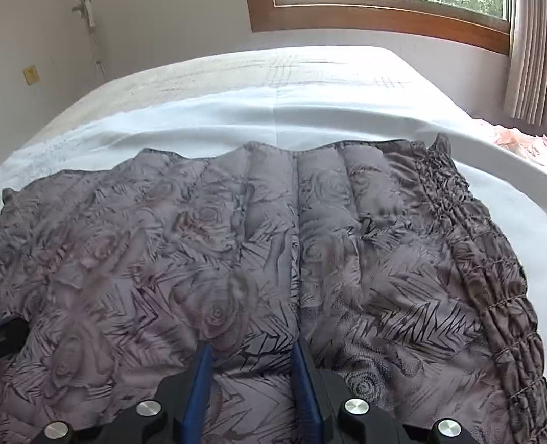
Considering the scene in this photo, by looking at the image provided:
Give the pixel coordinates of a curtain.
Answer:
[533,23]

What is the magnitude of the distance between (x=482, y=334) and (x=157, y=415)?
0.439ft

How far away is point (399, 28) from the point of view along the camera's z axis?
4.672ft

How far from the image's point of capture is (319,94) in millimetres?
461

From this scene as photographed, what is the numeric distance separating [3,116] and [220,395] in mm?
1632

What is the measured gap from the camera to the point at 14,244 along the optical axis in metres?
0.194

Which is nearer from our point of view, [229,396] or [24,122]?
[229,396]

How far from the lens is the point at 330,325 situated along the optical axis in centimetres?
12.5

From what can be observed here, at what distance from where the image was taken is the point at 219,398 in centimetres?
10.4

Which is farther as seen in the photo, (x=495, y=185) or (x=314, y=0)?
(x=314, y=0)

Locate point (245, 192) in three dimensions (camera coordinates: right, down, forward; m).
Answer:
(-0.019, -0.020, 0.214)

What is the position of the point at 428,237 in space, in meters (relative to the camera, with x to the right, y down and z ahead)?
(0.088, 0.006, 0.164)

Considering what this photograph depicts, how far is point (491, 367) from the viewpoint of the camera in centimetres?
10.1

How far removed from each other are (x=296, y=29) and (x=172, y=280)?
5.744 feet

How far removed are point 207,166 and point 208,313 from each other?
151 mm

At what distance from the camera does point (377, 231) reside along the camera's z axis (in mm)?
170

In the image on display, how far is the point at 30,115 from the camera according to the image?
1.161 m

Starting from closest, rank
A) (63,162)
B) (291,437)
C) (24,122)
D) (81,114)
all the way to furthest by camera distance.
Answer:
(291,437) < (63,162) < (81,114) < (24,122)
